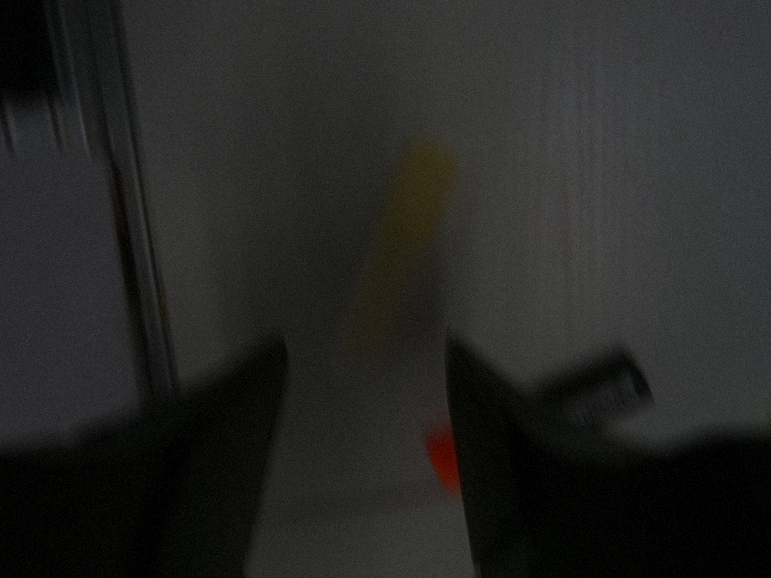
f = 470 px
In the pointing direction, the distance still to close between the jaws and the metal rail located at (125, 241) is 96 millimeters.
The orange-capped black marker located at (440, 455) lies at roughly 227 millimeters from the camera.
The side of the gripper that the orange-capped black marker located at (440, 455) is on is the right.
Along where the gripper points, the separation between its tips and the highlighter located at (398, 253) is 66 millimeters.
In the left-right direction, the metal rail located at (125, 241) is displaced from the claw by 132 millimeters to the left.
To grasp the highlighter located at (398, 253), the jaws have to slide right.
